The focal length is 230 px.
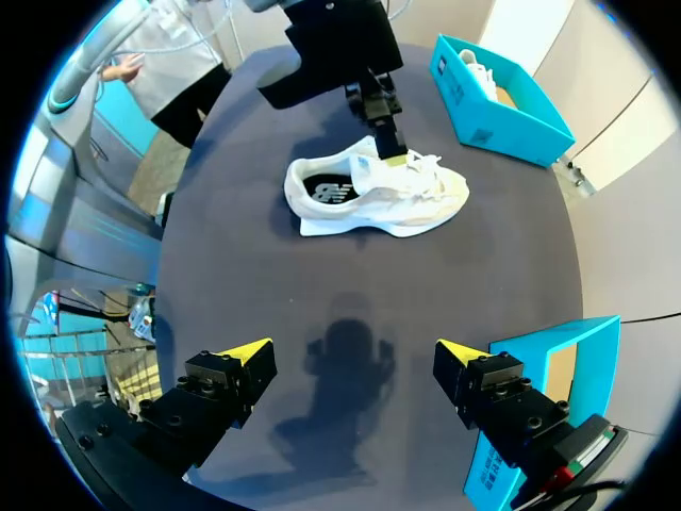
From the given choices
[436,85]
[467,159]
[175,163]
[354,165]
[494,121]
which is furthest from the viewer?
[175,163]

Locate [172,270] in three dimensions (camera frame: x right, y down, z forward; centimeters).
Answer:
(-36.1, 1.8, 33.6)

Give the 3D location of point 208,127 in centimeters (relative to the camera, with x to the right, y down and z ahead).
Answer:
(-38.8, -35.6, 41.6)

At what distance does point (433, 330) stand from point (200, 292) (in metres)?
0.40

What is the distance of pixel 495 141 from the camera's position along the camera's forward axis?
36.8 centimetres

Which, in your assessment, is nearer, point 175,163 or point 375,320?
point 375,320

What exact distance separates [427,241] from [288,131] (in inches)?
14.11

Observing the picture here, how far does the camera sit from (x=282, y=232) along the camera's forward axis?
13.96 inches

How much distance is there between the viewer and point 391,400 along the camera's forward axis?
0.30m

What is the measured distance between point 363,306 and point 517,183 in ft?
1.43

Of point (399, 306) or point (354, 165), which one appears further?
point (399, 306)

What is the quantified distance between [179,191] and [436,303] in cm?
57.6

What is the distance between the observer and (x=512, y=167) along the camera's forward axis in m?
0.40

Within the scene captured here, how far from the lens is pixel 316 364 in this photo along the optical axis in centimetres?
31.1

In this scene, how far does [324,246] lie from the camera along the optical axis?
0.35 metres

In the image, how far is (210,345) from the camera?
310 mm

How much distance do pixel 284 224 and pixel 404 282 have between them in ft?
0.71

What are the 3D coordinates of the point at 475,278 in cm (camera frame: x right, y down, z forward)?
(20.4, 2.8, 34.2)

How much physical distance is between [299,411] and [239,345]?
0.473 ft

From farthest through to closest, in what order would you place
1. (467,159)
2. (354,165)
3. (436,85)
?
(436,85), (467,159), (354,165)

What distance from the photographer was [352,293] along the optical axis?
336 mm

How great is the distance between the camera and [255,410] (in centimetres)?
28.9

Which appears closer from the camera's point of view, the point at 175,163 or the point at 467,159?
the point at 467,159
